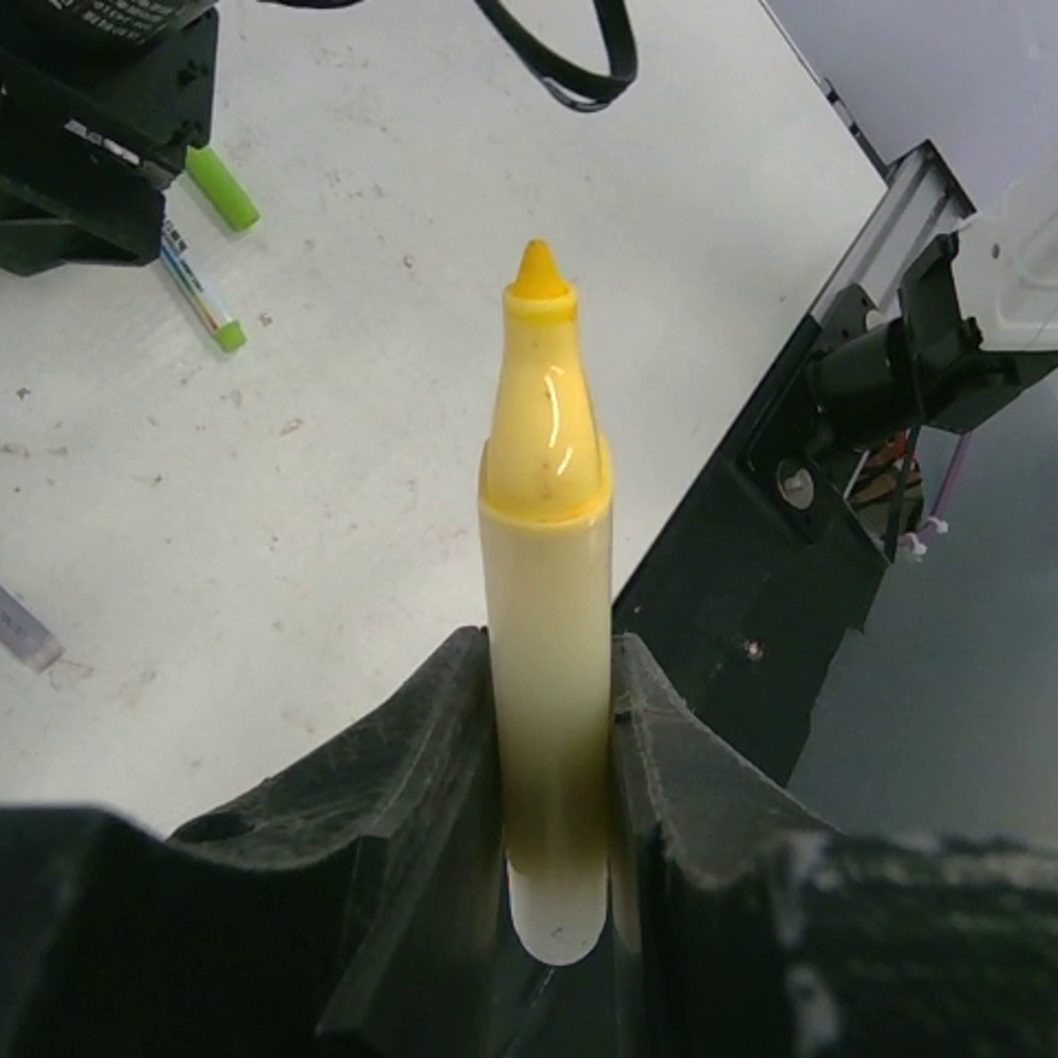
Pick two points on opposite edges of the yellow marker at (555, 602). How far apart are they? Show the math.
Physical size ≈ 1.3 cm
Edges: (488, 602), (609, 602)
Size in pixels = 609 - 488 = 121 px
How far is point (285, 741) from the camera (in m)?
0.342
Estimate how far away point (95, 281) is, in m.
0.341
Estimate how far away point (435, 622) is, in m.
0.391
